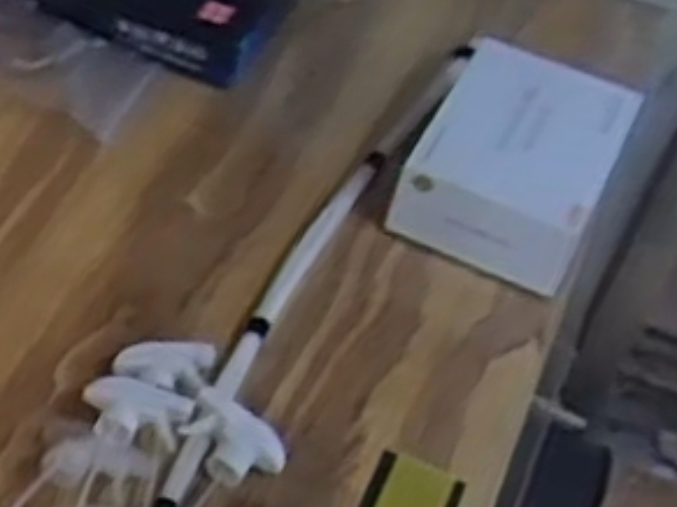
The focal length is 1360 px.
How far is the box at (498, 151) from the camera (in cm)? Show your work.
Edge pixels: (558, 61), (467, 266)
Actual size ≈ 21.6 cm
Size in pixels = √((558 − 467)² + (266 − 61)²) = 224 px
Depth = focal length × actual size ÷ size in pixels = 1360 × 21.6 ÷ 224 = 131.1 cm
